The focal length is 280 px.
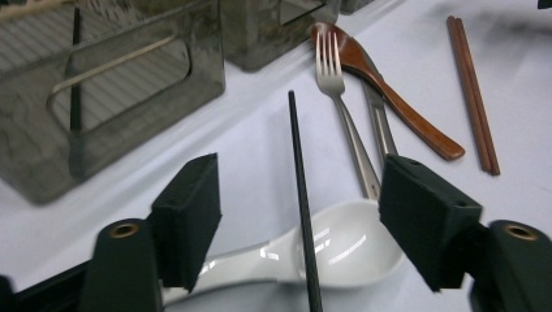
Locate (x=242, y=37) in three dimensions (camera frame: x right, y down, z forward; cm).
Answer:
(-2.7, -9.9, 23.3)

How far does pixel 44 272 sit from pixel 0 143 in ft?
0.215

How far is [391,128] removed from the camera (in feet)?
0.727

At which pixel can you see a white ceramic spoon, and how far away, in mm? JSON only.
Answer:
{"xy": [352, 247], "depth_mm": 141}

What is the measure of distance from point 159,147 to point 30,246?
0.283 feet

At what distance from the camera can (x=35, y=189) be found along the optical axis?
15.0 cm

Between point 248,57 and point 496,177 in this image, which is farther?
point 248,57

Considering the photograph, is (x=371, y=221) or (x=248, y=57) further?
(x=248, y=57)

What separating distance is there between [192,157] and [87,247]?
0.252 ft

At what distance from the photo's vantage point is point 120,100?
21.9 centimetres

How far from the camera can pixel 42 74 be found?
123 mm

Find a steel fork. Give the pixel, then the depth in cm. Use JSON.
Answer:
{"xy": [335, 78], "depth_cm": 25.0}

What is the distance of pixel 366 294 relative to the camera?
0.142 meters

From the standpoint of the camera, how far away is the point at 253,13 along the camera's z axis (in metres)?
0.217

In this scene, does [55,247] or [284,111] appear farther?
[284,111]

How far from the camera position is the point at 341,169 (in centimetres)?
19.2

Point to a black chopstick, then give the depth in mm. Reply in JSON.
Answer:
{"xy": [296, 150], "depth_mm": 188}

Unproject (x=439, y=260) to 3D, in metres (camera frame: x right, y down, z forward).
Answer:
(0.041, 0.026, 0.071)

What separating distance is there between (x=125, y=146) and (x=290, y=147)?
0.110m

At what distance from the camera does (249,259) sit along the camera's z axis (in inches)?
5.37
